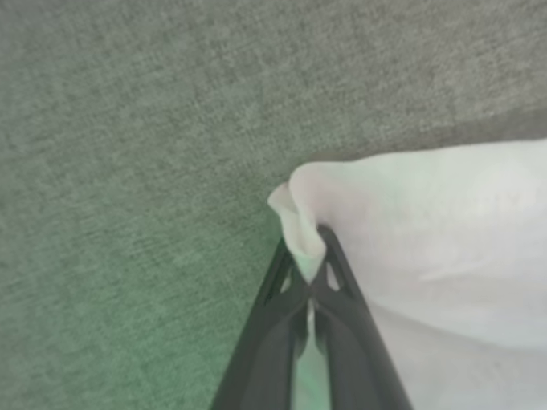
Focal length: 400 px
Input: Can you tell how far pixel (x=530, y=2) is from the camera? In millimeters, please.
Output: around 82 mm
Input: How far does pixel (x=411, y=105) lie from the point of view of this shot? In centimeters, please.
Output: around 9.1 cm
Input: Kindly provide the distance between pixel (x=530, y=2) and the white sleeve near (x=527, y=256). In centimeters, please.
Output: around 6.2 cm
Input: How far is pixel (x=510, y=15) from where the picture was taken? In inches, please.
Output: around 3.3 in
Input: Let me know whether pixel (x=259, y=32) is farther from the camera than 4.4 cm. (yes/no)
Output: yes
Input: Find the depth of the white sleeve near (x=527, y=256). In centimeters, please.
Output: around 9.3 cm
